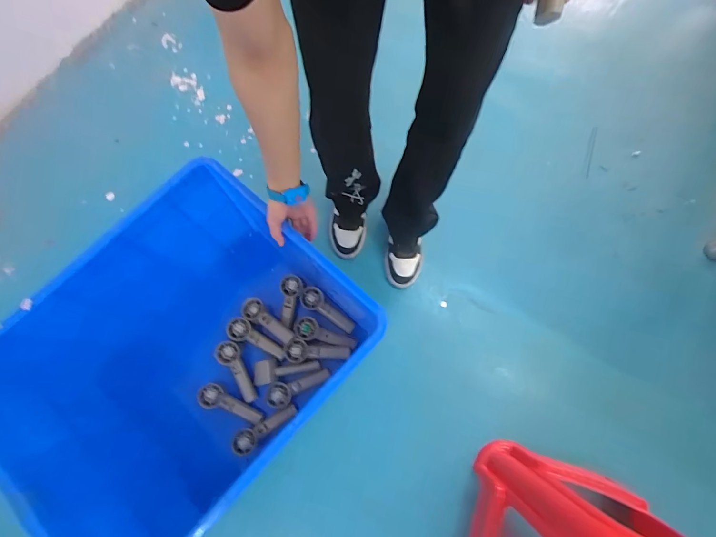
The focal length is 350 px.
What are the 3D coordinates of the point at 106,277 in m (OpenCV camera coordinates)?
(-0.489, 0.018, 0.674)

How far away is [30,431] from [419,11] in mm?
908

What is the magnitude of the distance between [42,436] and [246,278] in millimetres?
502

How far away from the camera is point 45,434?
602 millimetres

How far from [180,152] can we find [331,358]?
771 millimetres

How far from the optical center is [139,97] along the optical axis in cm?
113.1

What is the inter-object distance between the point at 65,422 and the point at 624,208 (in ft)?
4.64

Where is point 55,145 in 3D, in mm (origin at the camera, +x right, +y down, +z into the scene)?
(-898, -364, 1031)

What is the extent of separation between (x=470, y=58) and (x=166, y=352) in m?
0.84

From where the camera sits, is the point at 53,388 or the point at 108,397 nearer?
the point at 53,388

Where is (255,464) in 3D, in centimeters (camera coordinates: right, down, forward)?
(-15.2, 29.2, 51.6)

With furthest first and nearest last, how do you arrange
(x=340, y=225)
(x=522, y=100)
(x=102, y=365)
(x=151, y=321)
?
(x=522, y=100) → (x=340, y=225) → (x=151, y=321) → (x=102, y=365)

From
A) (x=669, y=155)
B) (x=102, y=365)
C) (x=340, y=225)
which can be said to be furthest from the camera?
(x=669, y=155)

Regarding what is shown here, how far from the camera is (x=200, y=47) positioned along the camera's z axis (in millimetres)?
1115

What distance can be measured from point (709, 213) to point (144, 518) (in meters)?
1.54

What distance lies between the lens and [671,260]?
0.95m

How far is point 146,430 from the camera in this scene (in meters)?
0.75

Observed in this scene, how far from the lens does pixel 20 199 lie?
978mm

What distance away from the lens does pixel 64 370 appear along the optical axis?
0.64m

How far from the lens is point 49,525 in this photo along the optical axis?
57.1 cm

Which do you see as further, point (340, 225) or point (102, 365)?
point (340, 225)

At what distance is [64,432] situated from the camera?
63.0 cm

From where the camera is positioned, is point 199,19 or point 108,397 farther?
point 199,19
